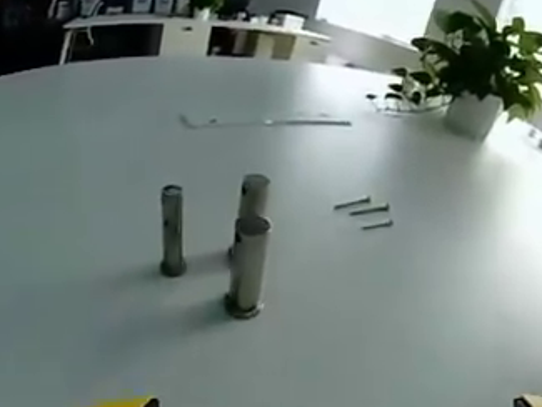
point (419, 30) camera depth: 2806 mm.
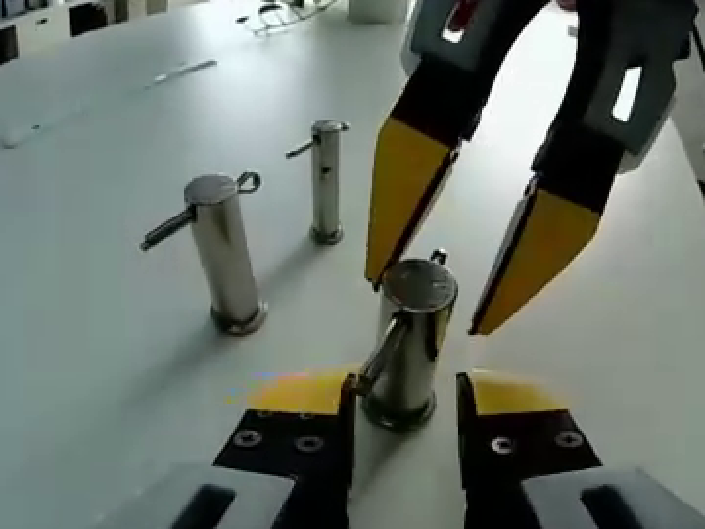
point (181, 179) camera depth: 259 mm.
